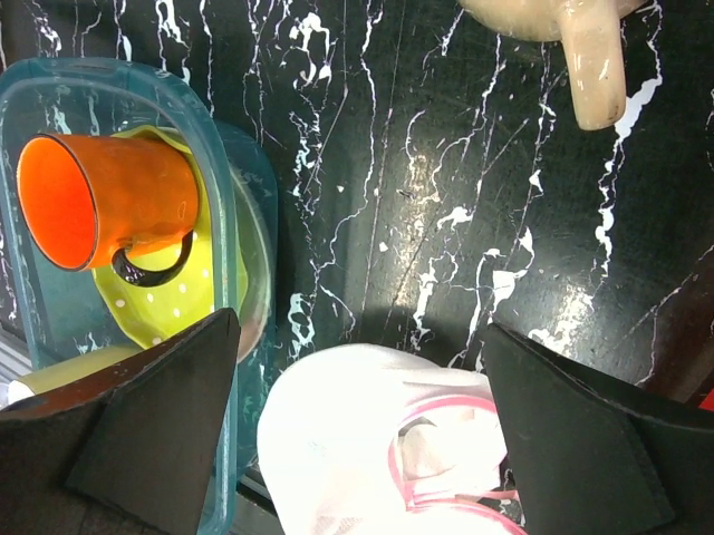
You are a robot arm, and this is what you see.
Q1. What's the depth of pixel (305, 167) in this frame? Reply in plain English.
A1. It's 304 mm away.

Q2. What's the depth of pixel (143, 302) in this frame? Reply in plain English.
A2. It's 397 mm away.

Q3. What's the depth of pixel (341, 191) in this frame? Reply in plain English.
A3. It's 294 mm away.

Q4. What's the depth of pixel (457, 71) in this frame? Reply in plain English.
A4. It's 239 mm away.

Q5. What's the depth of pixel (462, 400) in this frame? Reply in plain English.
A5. It's 224 mm away.

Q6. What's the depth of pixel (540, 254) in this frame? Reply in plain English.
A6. It's 244 mm away.

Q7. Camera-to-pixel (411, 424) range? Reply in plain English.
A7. I'd estimate 304 mm.

